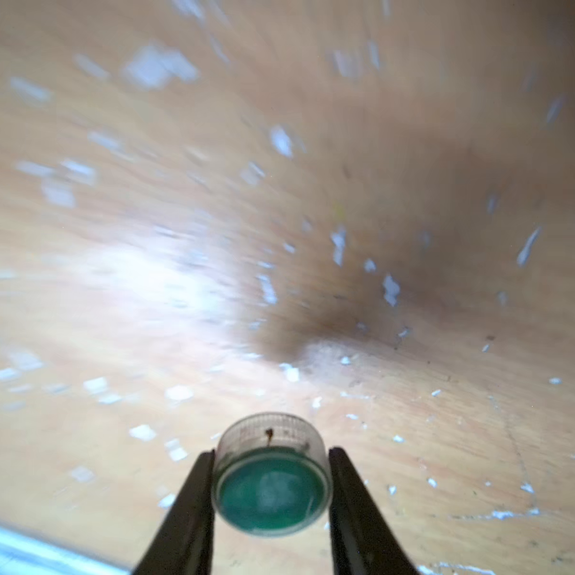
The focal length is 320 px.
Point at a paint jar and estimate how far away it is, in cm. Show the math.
Location: (273, 477)
Edge pixels: (213, 474), (330, 474)
Size in pixels = 330 − 213 = 117 px
Real size ≈ 2.9 cm
Depth = focal length × real size / size in pixels = 320 × 2.9 / 117 = 7.9 cm
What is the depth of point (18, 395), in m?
0.149
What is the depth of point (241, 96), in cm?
10.0
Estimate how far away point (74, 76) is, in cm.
10.3
